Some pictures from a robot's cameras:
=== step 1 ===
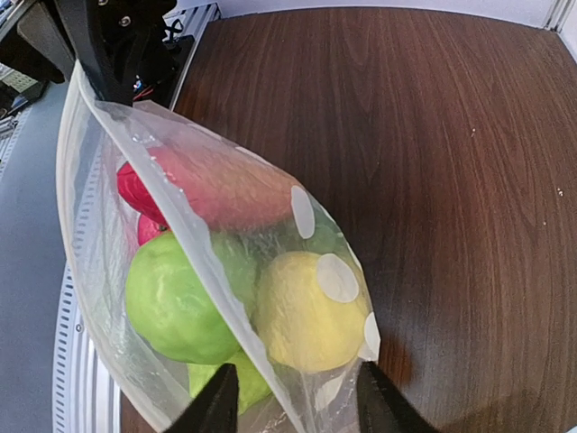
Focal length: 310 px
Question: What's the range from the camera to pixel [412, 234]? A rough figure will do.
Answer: 29 centimeters

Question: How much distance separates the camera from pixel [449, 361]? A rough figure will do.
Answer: 24 centimeters

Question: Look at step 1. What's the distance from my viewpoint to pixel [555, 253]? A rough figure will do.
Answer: 26 centimeters

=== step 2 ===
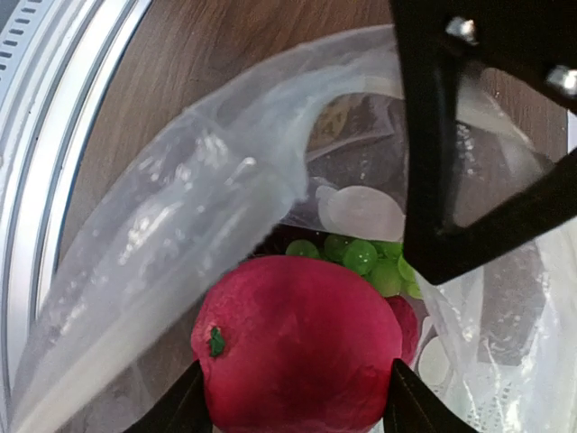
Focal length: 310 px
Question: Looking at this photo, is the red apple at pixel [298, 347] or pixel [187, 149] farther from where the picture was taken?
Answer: pixel [187, 149]

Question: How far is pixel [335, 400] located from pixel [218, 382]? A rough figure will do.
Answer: 3 centimeters

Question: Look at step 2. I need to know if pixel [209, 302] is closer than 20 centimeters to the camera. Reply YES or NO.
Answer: YES

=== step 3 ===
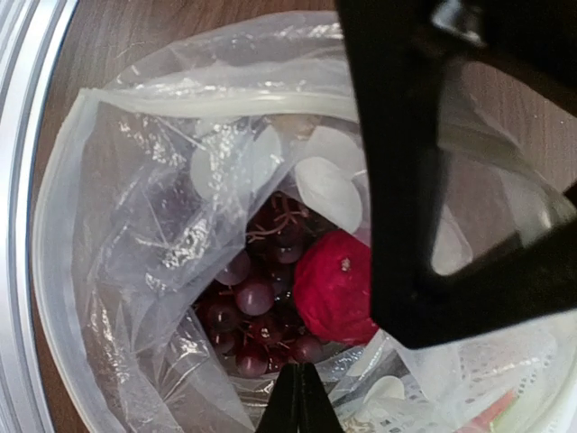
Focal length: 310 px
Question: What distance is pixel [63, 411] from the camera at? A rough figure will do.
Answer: 17 centimeters

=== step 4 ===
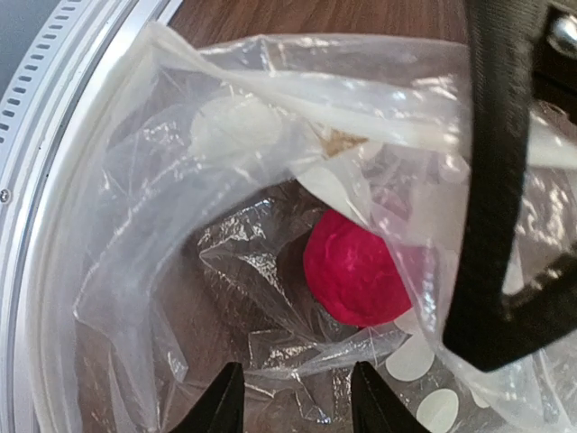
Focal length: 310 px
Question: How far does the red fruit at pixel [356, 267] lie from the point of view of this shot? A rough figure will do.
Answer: 15 centimeters

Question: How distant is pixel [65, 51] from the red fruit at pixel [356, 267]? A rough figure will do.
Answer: 28 centimeters

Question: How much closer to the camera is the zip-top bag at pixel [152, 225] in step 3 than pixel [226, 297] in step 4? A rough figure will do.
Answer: 3 centimeters

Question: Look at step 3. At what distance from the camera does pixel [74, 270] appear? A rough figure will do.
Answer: 17 centimeters

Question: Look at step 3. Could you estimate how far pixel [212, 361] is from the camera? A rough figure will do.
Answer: 17 centimeters

